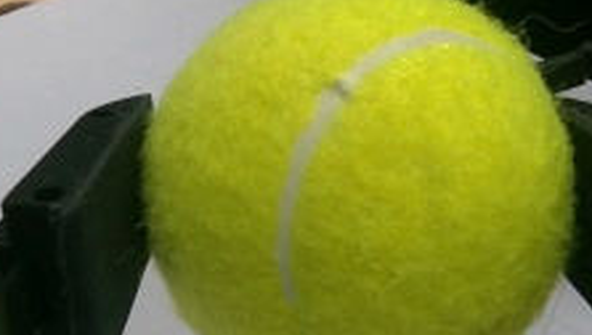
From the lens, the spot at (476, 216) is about 0.077 m away.
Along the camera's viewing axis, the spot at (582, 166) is 0.095 m out.
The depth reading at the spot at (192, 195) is 0.084 m.
